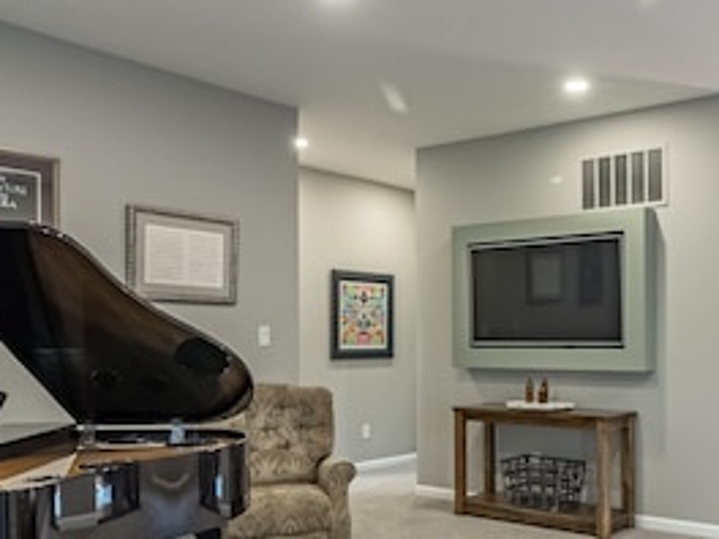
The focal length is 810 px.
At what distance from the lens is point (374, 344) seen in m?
7.68

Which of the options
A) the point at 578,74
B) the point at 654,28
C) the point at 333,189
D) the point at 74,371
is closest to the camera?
the point at 74,371

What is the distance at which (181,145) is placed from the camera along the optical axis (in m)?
5.08

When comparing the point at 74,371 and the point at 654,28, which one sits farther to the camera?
the point at 654,28

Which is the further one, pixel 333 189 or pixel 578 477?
pixel 333 189

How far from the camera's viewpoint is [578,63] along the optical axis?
4.44m

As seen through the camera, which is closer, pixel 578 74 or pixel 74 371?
pixel 74 371

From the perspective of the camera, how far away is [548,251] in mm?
5488

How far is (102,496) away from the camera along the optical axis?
244cm

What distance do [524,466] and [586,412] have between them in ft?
2.35

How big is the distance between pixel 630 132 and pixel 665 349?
1.45 meters

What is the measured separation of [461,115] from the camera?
555 cm

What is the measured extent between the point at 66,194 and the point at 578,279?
3.02 meters

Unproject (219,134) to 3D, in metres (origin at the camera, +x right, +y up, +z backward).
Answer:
(-0.77, 0.77, -5.26)

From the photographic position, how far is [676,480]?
476 cm

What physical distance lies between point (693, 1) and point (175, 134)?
9.61 ft

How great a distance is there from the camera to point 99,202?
15.5 feet

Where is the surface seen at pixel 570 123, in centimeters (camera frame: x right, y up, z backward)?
(147, 100, -557)

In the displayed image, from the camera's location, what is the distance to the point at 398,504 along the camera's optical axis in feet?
19.4

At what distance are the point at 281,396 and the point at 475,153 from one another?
8.63 feet

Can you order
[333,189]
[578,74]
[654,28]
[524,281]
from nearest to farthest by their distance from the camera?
[654,28], [578,74], [524,281], [333,189]

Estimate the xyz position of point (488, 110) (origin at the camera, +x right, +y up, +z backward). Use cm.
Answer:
(88, 102, -538)

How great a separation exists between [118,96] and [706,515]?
4.14 meters
